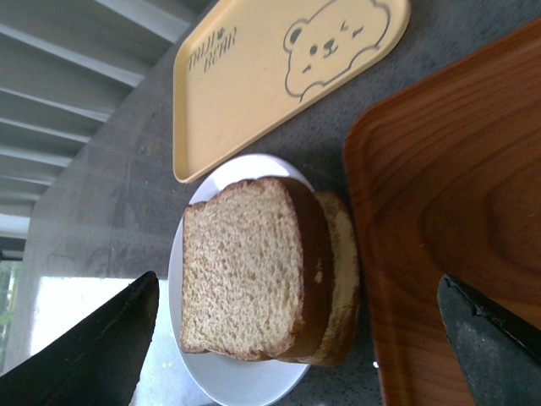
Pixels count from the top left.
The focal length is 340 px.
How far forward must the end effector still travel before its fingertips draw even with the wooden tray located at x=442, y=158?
4.7 in

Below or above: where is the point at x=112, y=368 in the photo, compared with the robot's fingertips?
below

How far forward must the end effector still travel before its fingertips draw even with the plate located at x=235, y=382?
3.2 in

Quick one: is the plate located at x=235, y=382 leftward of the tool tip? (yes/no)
yes

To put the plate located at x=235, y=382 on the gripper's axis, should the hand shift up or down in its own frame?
down

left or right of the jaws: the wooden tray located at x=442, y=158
right

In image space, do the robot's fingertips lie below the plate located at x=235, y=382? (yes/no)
no

